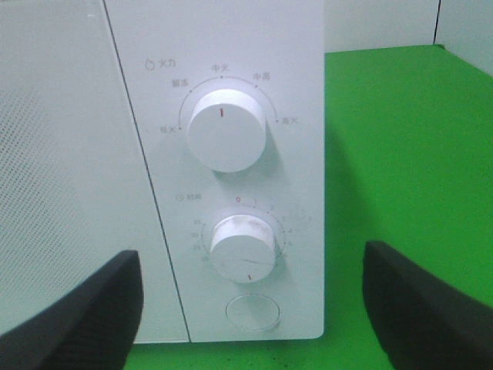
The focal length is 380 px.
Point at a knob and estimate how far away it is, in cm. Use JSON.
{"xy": [226, 125], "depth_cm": 17.2}
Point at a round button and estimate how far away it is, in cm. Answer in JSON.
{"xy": [254, 312], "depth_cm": 25.3}
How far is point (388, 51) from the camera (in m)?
0.911
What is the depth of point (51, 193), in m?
0.212
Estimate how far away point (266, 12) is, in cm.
16.5
